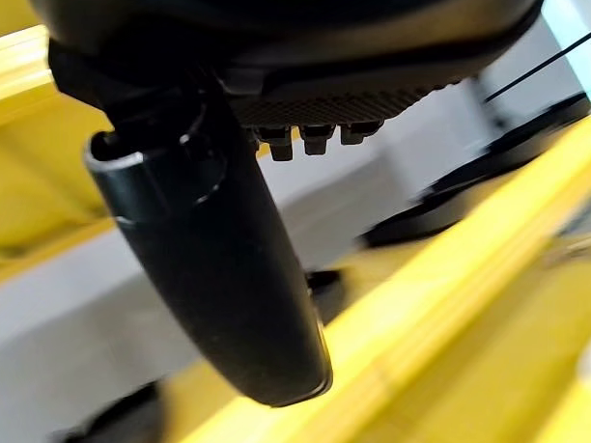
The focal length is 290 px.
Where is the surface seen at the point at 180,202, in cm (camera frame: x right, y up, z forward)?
(-2.1, 0.3, 5.3)

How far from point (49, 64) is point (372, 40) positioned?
0.178 feet

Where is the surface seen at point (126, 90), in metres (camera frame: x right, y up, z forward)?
(-0.029, 0.022, 0.050)

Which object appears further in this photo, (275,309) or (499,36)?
(275,309)

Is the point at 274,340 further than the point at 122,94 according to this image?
Yes

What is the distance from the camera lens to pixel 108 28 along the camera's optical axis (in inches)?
1.68

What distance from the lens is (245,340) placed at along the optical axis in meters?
0.072

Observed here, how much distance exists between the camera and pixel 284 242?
0.072 m

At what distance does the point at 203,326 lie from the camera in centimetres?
6.8

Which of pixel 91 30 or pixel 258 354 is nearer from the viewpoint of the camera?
pixel 91 30

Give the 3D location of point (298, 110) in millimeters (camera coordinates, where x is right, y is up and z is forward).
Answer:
(1, 24, 64)

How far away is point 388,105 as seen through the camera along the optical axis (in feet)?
0.206

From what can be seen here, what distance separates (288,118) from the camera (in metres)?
0.067

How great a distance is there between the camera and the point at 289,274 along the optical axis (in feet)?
0.234

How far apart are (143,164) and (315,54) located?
0.034 m

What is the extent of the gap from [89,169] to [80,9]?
0.081 ft

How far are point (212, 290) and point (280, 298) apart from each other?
0.017 metres

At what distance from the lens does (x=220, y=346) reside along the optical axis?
2.85 inches

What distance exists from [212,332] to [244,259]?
2.2cm

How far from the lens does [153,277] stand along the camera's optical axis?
61 mm
